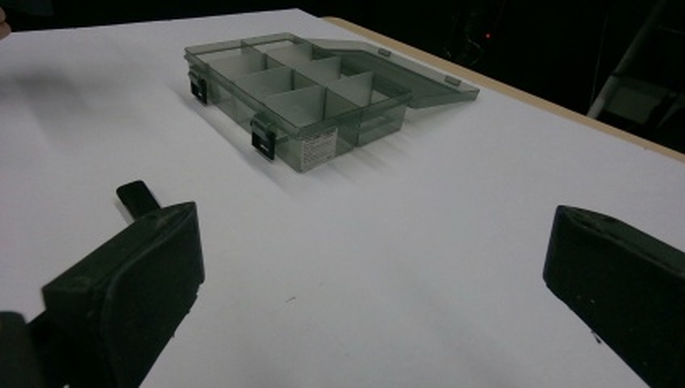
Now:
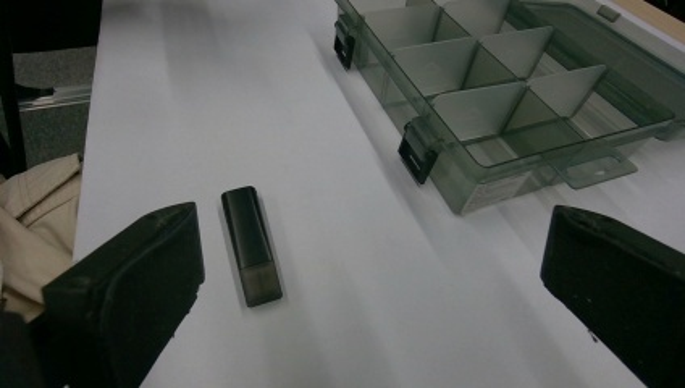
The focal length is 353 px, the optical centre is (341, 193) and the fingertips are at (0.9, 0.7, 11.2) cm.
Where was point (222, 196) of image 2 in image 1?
[117, 191]
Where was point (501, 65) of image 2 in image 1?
[309, 79]
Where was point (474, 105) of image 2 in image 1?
[295, 103]
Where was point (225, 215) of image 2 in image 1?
[124, 206]
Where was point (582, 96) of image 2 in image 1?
[367, 93]
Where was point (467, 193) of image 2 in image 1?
[299, 152]
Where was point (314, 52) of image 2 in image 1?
[175, 98]
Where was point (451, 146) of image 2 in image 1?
[279, 123]
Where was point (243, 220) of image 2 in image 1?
[141, 206]
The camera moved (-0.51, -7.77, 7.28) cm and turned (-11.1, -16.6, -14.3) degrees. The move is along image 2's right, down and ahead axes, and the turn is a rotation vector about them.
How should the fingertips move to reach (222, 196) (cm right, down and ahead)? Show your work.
Match in image 1: (117, 191)
Lens distortion: small
Without the rotation = (117, 191) rotated by (11.1, 16.6, 14.3) degrees = (250, 88)
Disparity in y = 88 - 196 = -108 px
Pixels from centre = 88 - 193 = -105 px
Depth = (focal length · move down - pixels from centre · move ahead) / disparity = (353 · (-7.77) - (-105) · 7.28) / (-108) = (-2742.81 - (-764.4)) / (-108) = -1978.41 / (-108) = 18.3 cm
Right of the camera = (x - centre x) · depth / focal length = (222 - 341) · 18.3 / 353 = -6.2 cm
Down from the camera = (y - centre y) · depth / focal length = (196 - 193) · 18.3 / 353 = 0.2 cm
Offset = (right, down, depth) - fingertips = (-6.2, 0.2, 18.3) - (0.9, 0.7, 11.2) = (-7.1, -0.5, 7.1) cm
Between the fingers? no
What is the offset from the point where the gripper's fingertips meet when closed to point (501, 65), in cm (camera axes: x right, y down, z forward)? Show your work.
Match in image 1: (309, 79)
Lens distortion: small
Without the rotation = (309, 79) rotated by (11.1, 16.6, 14.3) degrees = (456, 1)
Disparity in y = 1 - 65 = -64 px
Pixels from centre = 1 - 193 = -192 px
Depth = (focal length · move down - pixels from centre · move ahead) / disparity = (353 · (-7.77) - (-192) · 7.28) / (-64) = (-2742.81 - (-1397.76)) / (-64) = -1345.05 / (-64) = 21.0 cm
Right of the camera = (x - centre x) · depth / focal length = (501 - 341) · 21.0 / 353 = 9.5 cm
Down from the camera = (y - centre y) · depth / focal length = (65 - 193) · 21.0 / 353 = -7.6 cm
Offset = (right, down, depth) - fingertips = (9.5, -7.6, 21.0) - (0.9, 0.7, 11.2) = (8.6, -8.3, 9.8) cm
Between the fingers? no
